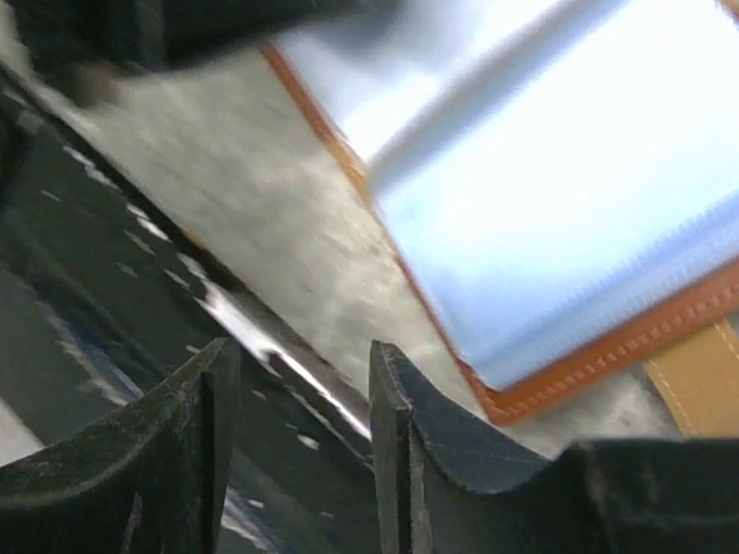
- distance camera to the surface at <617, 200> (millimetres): 163
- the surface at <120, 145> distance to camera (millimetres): 235
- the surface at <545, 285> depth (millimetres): 173
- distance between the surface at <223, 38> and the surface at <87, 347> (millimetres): 153
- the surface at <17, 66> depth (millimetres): 249
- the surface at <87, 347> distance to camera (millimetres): 249
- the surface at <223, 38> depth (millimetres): 147
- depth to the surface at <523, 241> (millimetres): 174
